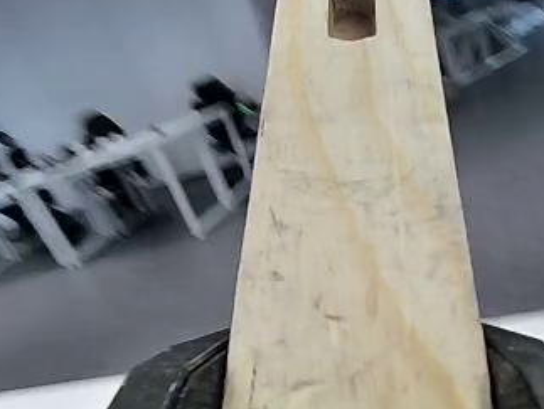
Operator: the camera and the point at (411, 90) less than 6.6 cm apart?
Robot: No
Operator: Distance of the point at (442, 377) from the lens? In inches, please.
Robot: 2.7 in
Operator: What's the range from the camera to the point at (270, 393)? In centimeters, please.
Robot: 7.3 cm
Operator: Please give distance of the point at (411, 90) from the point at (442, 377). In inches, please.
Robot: 2.4 in
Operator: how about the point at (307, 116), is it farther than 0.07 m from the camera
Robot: Yes
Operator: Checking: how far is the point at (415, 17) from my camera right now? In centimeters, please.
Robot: 11.6 cm
